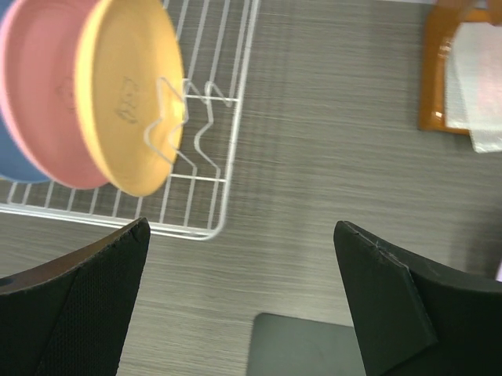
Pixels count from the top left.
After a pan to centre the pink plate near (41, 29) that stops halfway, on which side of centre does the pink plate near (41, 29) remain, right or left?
Left.

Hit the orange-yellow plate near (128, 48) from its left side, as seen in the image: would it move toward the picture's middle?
Yes.

